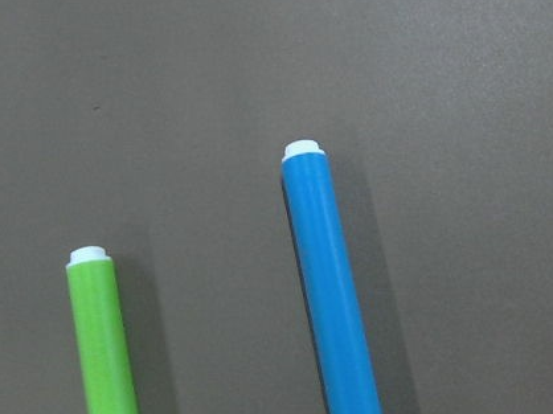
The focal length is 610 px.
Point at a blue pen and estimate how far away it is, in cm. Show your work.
Pixel: (332, 292)
Opposite edges: (309, 316), (358, 307)
Span in pixels = √((358 − 309)² + (316 − 307)²) = 50 px
Actual span ≈ 1.6 cm
Depth = focal length × actual span / span in pixels = 610 × 1.6 / 50 = 19.5 cm
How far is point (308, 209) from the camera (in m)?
0.201
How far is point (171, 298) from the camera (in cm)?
21.4
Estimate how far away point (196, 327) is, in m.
0.210
